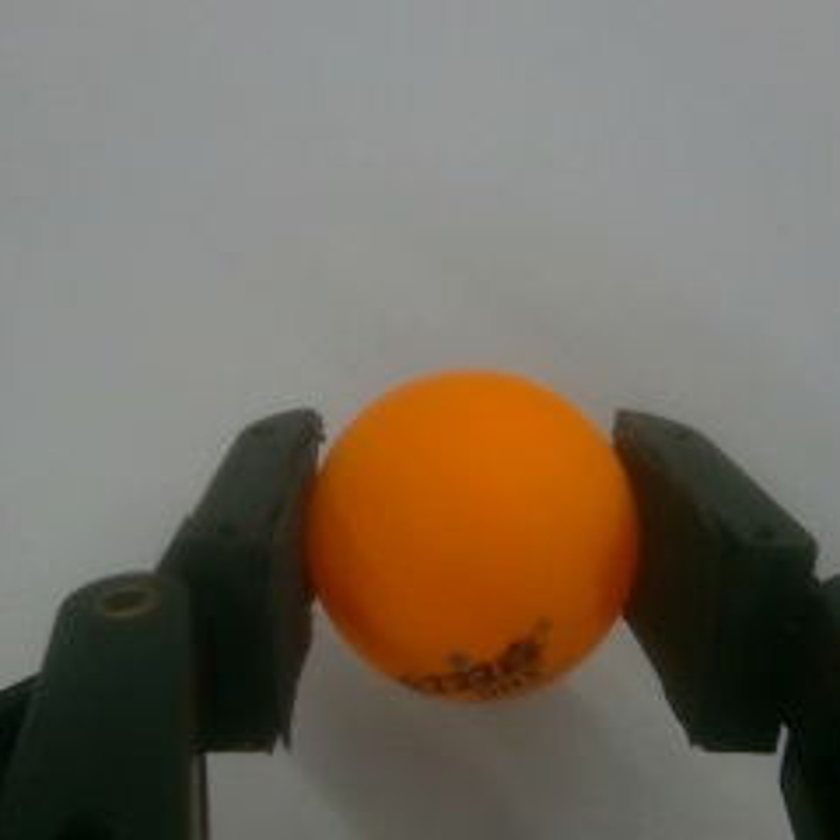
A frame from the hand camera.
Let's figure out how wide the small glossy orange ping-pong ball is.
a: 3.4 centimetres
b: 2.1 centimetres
a
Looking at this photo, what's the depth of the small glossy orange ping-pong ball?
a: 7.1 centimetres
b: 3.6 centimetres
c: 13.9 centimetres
a
